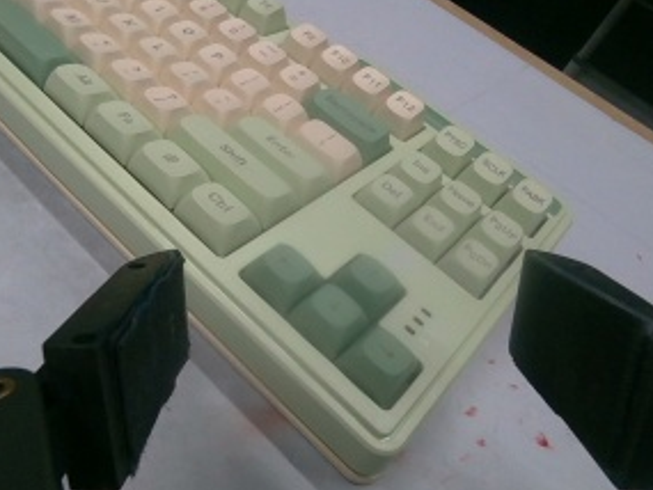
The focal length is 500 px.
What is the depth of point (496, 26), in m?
1.600
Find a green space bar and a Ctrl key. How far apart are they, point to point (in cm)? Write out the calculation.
Green space bar: pixel (12, 30), depth ~ 17.8 cm
Ctrl key: pixel (211, 211), depth ~ 15.1 cm
Offset in the image plane ~ 10.4 cm
Depth offset = 17.8 - 15.1 = 2.7 cm
Total distance = sqrt(offset in the image plane**2 + depth offset**2) = sqrt(10.4**2 + 2.7**2) = 10.7 cm
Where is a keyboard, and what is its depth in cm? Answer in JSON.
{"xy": [239, 145], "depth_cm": 17.4}
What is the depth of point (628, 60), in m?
1.382
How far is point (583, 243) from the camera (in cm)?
26.0
